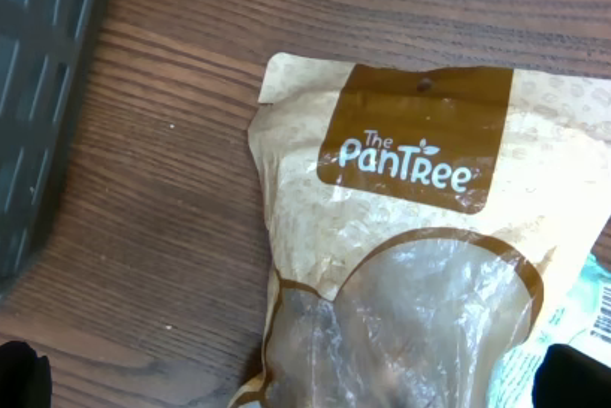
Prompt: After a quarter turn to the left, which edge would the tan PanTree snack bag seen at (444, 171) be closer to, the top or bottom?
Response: Top.

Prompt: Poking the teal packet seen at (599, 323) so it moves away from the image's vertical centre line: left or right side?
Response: Left.

